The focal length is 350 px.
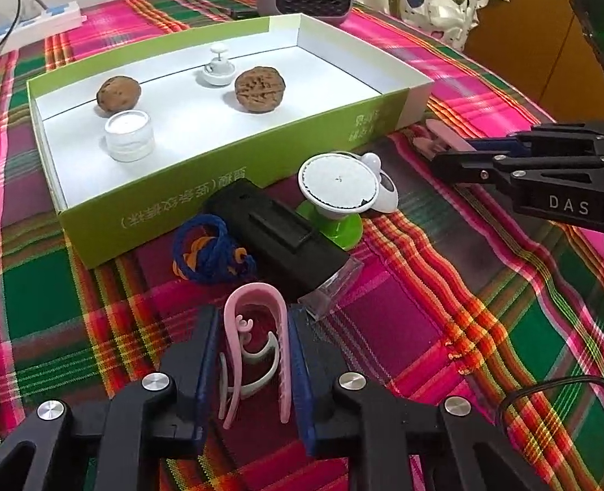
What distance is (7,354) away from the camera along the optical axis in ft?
0.321

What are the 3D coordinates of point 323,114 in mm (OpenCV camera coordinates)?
(11, -62, 157)

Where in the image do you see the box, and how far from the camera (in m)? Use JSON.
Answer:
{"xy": [229, 159], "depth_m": 0.138}

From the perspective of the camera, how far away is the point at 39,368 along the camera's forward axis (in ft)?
0.328

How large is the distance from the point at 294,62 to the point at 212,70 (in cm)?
8.4

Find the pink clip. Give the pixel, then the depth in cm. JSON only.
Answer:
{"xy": [231, 319], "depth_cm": 11.0}

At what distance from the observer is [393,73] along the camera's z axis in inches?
9.27

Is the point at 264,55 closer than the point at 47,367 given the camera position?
No

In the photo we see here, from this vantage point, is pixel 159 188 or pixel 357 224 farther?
pixel 357 224

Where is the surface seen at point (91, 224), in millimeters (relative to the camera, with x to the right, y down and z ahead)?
(-77, -7, 111)

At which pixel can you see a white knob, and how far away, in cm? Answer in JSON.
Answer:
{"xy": [219, 69], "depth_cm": 21.4}

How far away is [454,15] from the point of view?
27.25 inches

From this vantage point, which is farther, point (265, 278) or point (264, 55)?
point (264, 55)

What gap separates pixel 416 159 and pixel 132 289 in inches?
7.11

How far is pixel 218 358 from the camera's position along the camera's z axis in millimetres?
95

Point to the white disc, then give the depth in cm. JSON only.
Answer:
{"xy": [339, 185], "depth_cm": 13.9}

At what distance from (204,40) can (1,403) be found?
0.878 ft

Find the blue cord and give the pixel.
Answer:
(212,255)

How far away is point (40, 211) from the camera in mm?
140

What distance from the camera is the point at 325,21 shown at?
33.5cm

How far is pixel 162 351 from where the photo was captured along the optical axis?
117 mm

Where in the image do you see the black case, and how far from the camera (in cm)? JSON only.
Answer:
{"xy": [280, 238], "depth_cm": 13.2}

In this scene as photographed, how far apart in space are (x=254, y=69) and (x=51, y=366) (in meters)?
0.194
